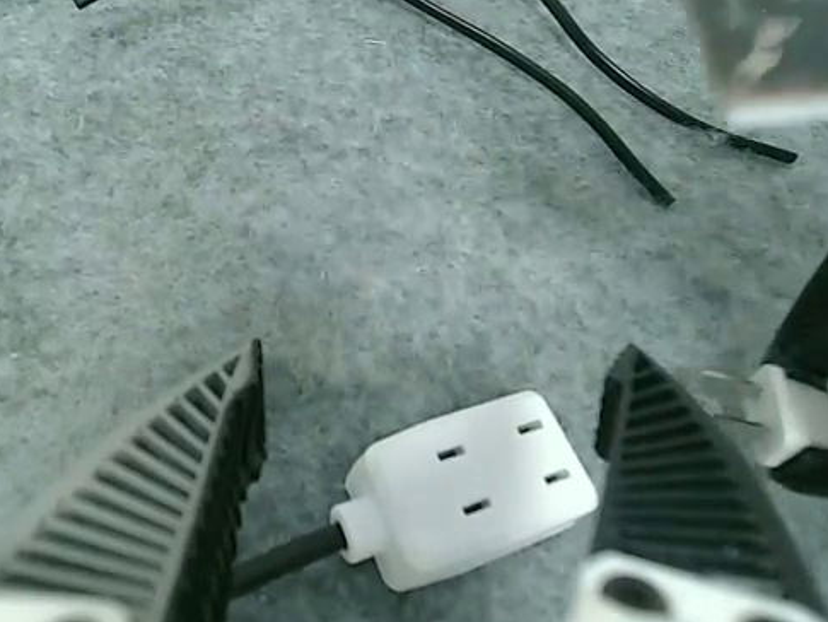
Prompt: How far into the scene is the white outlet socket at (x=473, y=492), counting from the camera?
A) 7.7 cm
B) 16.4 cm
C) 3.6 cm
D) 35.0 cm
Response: B

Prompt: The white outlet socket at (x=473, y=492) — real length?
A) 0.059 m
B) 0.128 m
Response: A

